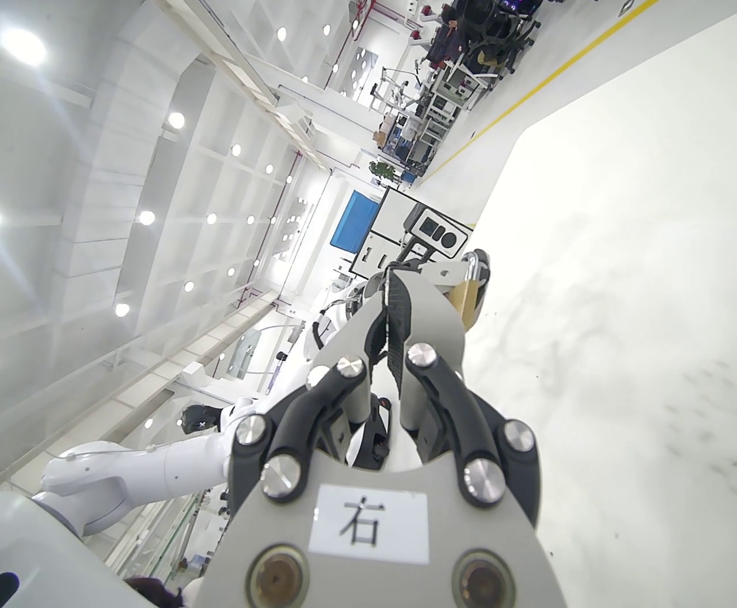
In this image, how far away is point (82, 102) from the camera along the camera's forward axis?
2134 mm

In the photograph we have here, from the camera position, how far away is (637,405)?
6.59 inches

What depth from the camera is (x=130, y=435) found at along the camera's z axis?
359.1 centimetres

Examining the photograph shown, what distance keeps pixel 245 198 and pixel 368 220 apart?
384.1 centimetres

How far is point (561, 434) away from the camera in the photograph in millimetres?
214

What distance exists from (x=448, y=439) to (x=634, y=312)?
22.3cm

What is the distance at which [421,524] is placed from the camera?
0.05 metres

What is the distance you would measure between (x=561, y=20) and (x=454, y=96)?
1942 mm

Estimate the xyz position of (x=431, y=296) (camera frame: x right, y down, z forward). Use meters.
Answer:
(0.024, 0.003, 0.104)

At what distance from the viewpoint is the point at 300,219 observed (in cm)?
617.9

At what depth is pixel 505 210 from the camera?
47.2 centimetres

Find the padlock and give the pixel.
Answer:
[465, 299]

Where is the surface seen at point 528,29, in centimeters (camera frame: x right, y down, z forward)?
(198.7, -319.9, 313.6)

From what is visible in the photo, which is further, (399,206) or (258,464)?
(399,206)

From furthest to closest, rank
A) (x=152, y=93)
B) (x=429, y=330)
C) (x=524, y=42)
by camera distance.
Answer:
1. (x=524, y=42)
2. (x=152, y=93)
3. (x=429, y=330)

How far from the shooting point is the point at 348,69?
5.60 metres

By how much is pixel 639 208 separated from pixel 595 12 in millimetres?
2931

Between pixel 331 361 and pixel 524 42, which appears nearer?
pixel 331 361
